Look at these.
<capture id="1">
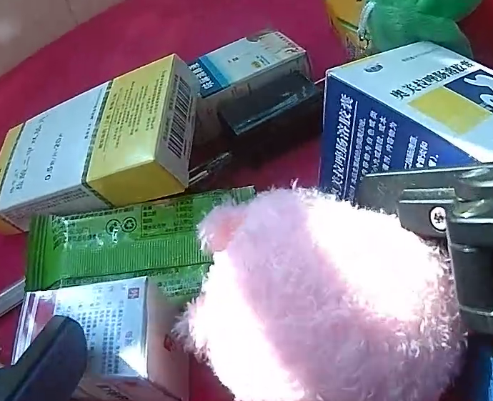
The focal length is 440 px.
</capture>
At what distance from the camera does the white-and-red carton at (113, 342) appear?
0.115 metres, roughly.

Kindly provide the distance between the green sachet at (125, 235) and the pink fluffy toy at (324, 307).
About 0.092 metres.

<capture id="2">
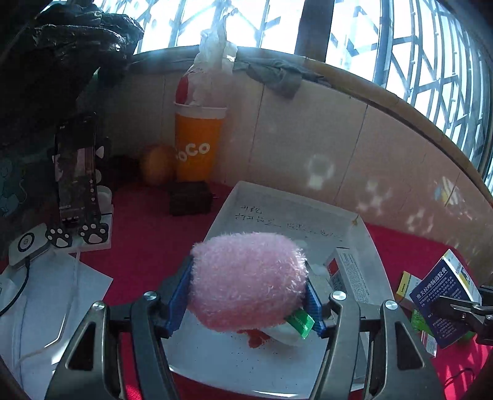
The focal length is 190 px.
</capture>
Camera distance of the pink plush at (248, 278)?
That's 0.084 metres.

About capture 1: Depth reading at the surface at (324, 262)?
The surface at (324, 262) sits about 0.099 metres away.

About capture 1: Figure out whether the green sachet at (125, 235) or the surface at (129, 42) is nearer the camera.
I'd say the green sachet at (125, 235).

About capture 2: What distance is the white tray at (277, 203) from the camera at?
Looks like 0.347 metres.

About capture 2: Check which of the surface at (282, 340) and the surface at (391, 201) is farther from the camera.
It's the surface at (391, 201).

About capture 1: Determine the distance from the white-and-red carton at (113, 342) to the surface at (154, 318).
About 0.014 metres.

